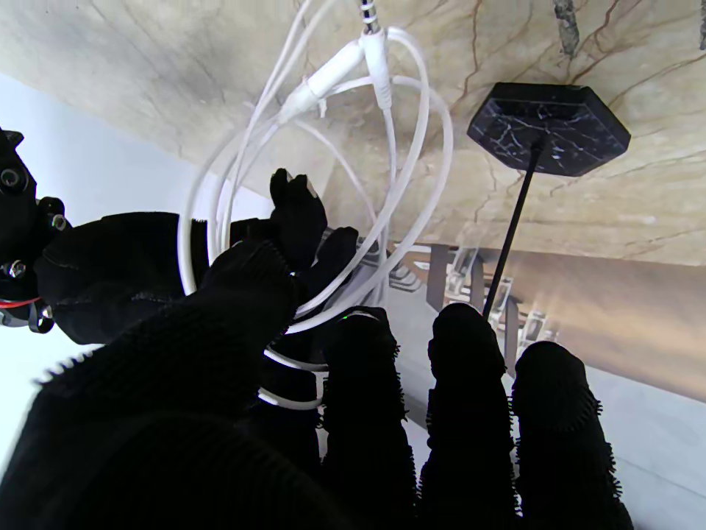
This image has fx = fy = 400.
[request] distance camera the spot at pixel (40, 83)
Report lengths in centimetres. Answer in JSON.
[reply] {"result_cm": 64.6}
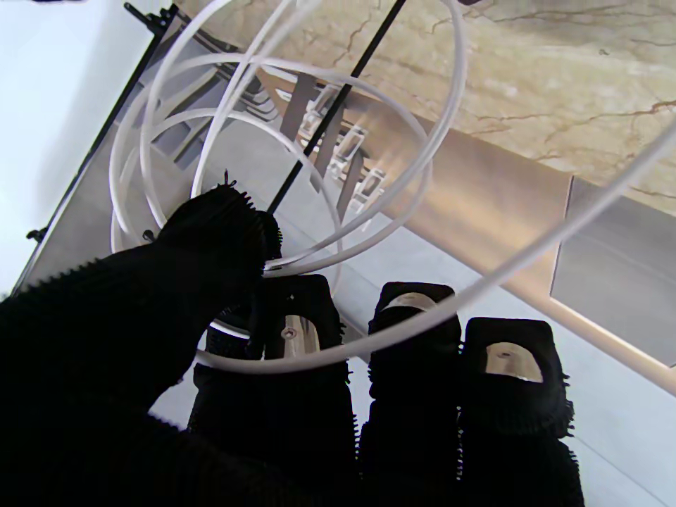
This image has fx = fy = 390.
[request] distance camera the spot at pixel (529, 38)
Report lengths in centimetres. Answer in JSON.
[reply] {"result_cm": 26.3}
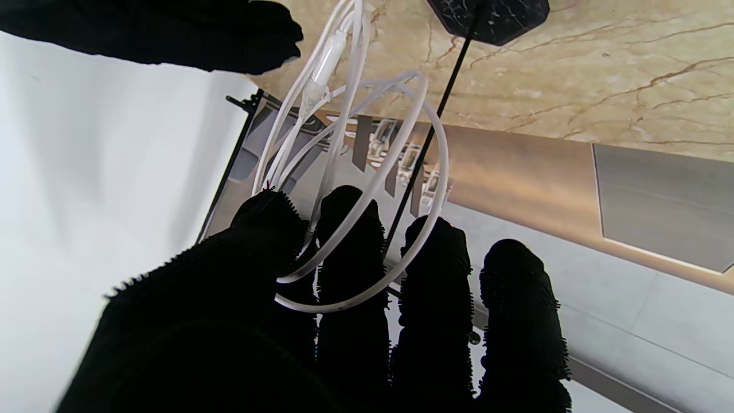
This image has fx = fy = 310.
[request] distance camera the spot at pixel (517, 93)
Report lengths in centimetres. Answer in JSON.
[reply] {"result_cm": 37.6}
